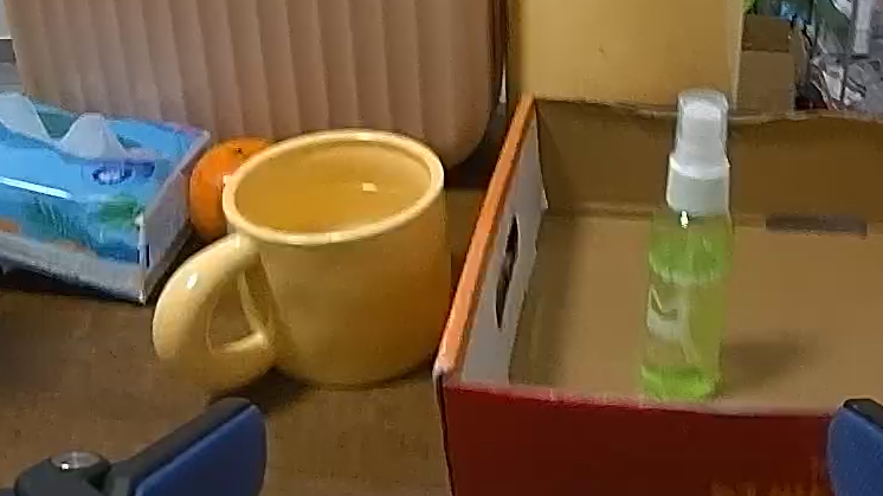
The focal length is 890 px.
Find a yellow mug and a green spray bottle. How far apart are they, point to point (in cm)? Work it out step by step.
Yellow mug: pixel (329, 259), depth ≈ 33.0 cm
Green spray bottle: pixel (687, 265), depth ≈ 32.5 cm
Offset across the image ≈ 13.5 cm
Depth offset = 33.0 − 32.5 = 0.5 cm
Distance = √(offset across the image² + depth offset²) = √(13.5² + 0.5²) = 13.5 cm
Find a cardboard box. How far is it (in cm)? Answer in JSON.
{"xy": [743, 466], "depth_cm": 26.8}
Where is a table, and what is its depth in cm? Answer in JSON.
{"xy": [81, 407], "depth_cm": 34.3}
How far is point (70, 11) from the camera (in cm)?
45.6
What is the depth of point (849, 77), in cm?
208.5
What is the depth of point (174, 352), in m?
0.315
